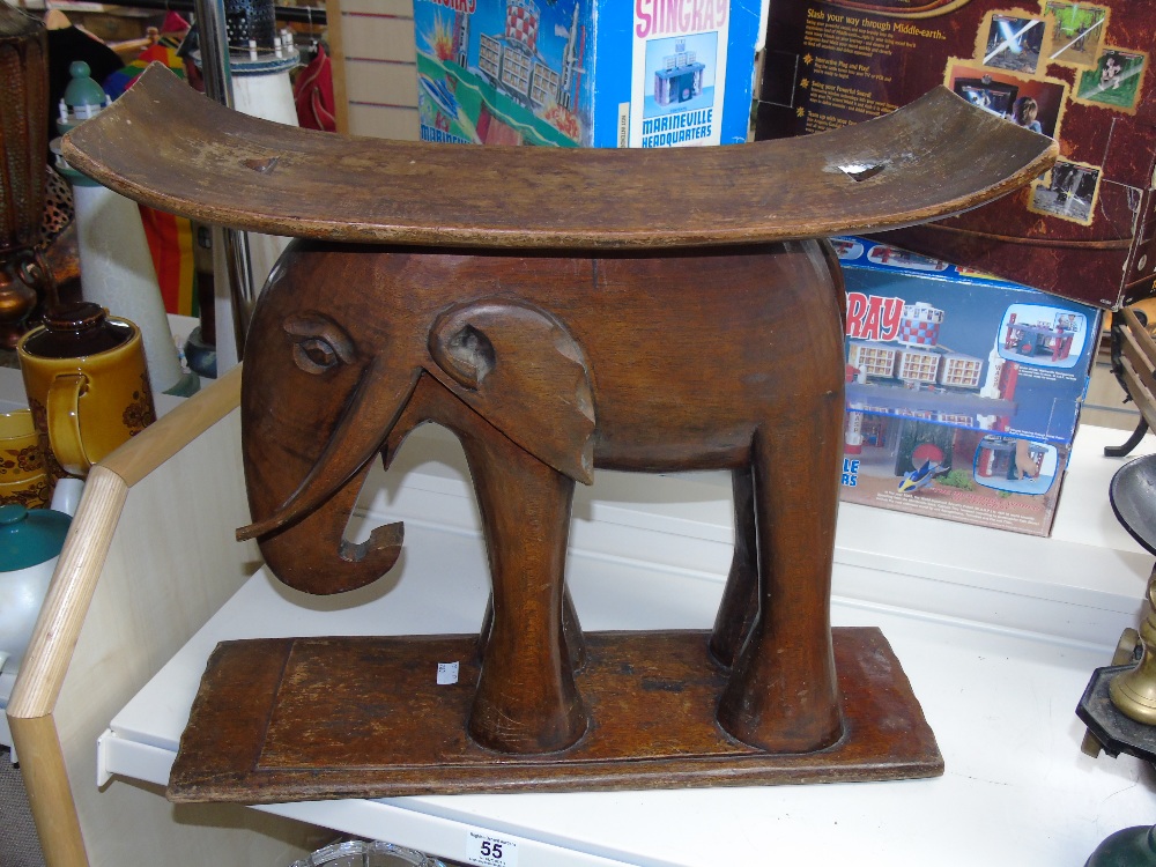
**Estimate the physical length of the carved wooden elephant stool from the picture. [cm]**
around 55.2 cm

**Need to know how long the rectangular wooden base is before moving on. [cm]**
around 43.7 cm

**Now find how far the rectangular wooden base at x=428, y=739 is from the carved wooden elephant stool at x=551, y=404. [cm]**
around 23.6 cm

